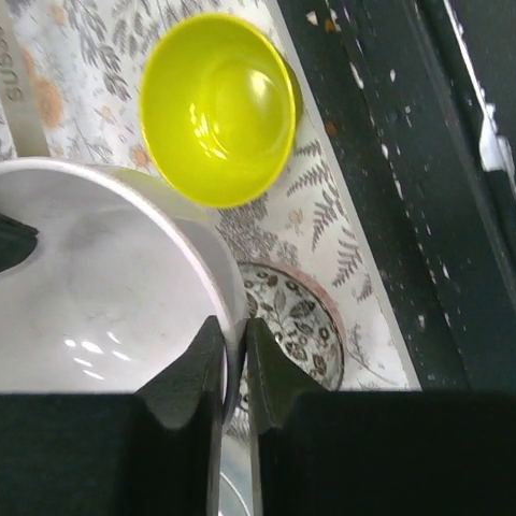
The along-axis distance from the fingertips to the white bowl @ 77,323 works out to 21 mm.
In the gripper's forward direction, the gap from the tips to the yellow bowl @ 219,96 measures 212 mm.
To grasp the yellow bowl @ 219,96, the jaws have to slide left.
